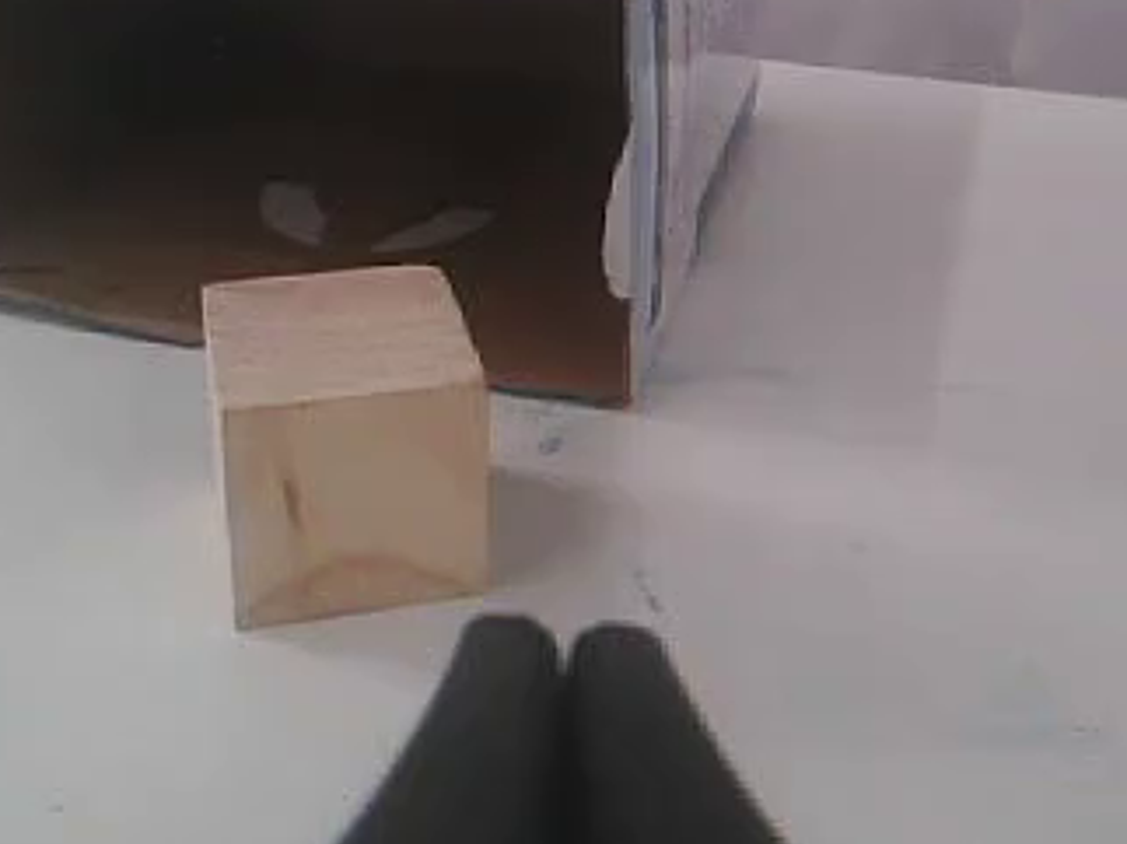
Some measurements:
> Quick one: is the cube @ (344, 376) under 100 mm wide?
yes
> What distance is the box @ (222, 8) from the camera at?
697 mm
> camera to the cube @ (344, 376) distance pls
389 mm
